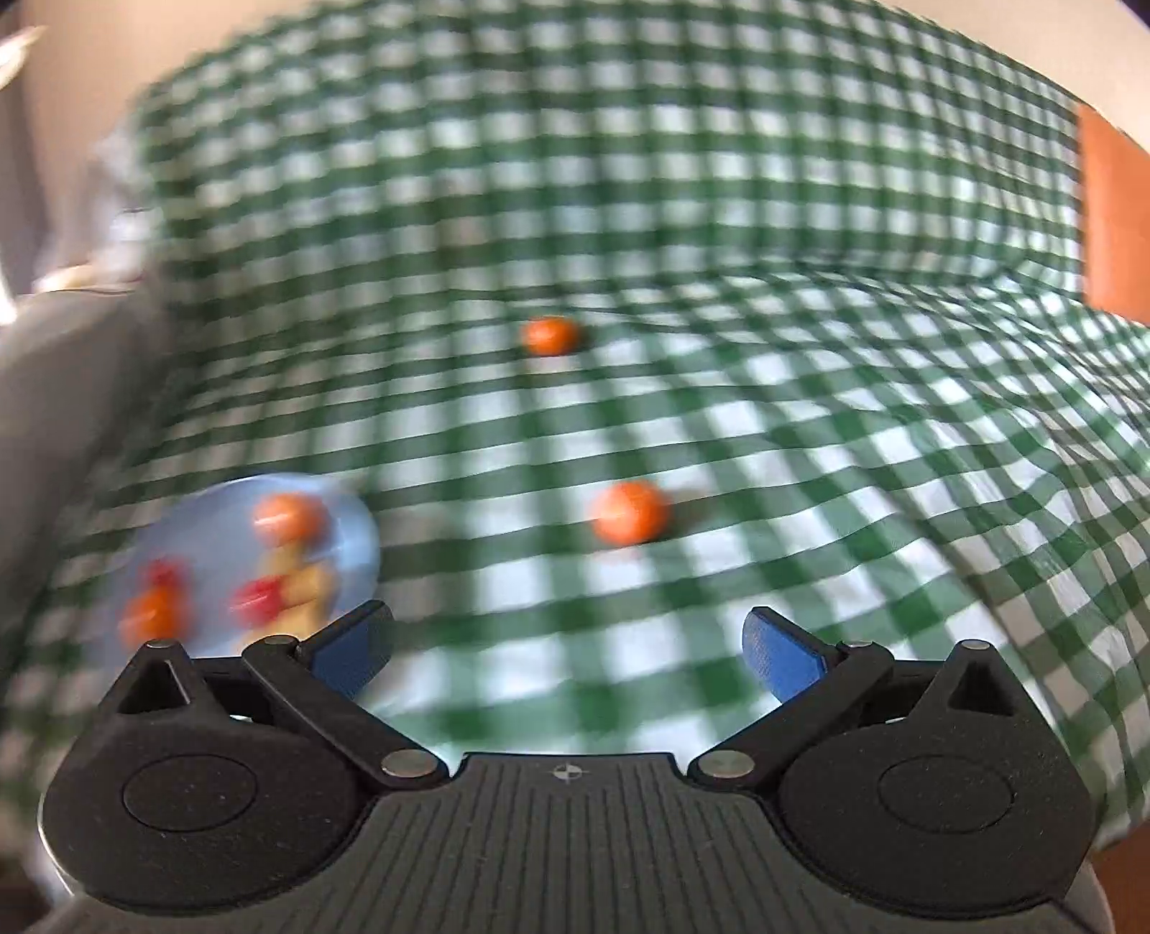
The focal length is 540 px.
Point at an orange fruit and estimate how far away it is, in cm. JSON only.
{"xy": [632, 514], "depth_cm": 30.8}
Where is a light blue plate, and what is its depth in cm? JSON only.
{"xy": [205, 533], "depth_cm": 31.6}
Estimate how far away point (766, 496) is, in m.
0.340
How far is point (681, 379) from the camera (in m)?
0.441
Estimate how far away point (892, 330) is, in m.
0.496
